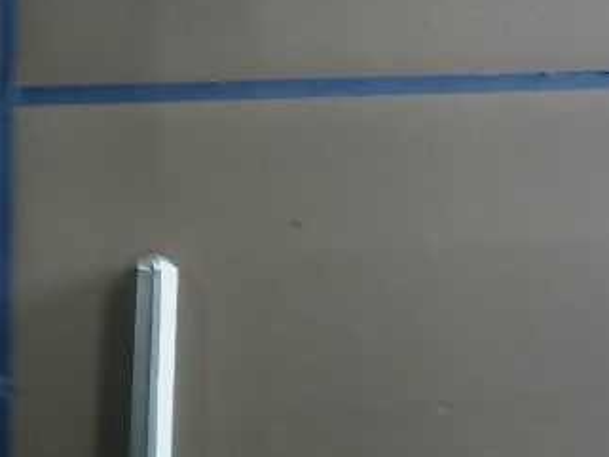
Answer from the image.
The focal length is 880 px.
Report the depth value at the point at (228,399). [cm] 41.9 cm
Report the depth value at the point at (581,429). [cm] 42.6 cm
Report the depth value at the point at (101,228). [cm] 42.1 cm
Report the depth value at the point at (604,175). [cm] 43.5 cm
Report the depth value at the point at (414,412). [cm] 42.3 cm
Report the depth value at the point at (399,253). [cm] 42.7 cm
